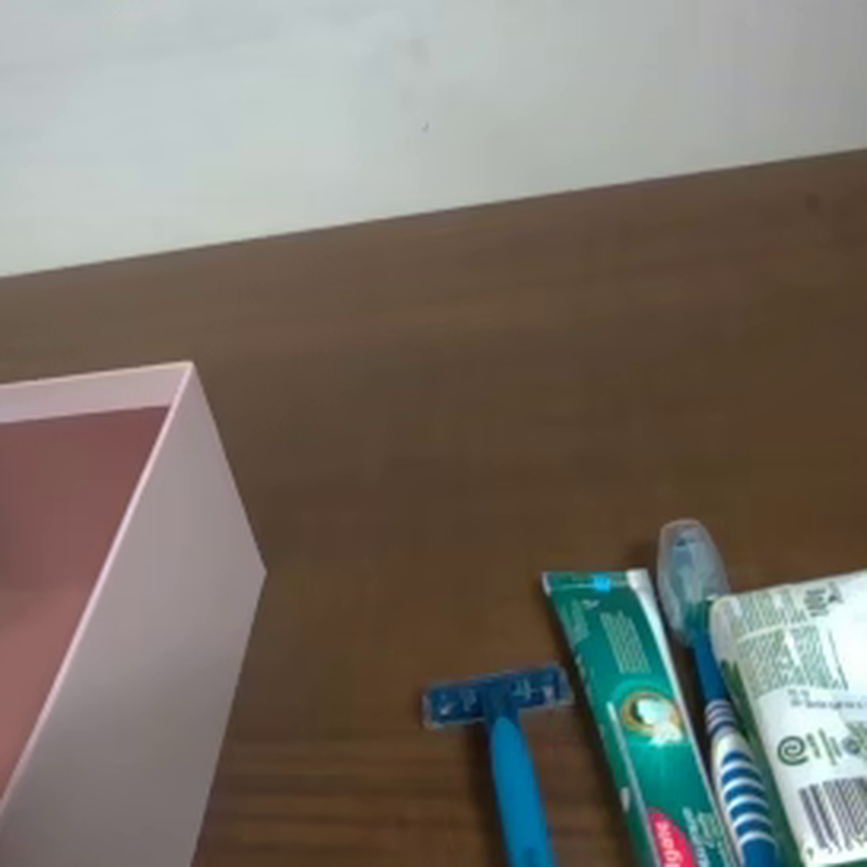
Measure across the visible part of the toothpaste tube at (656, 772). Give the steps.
Physical size ≈ 2.1 cm
Opposite edges: (618, 785), (700, 759)
Size in pixels = √((700 - 618)² + (785 - 759)²) = 86 px
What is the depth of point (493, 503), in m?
0.386
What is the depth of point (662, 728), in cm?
26.5
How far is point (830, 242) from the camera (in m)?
0.493
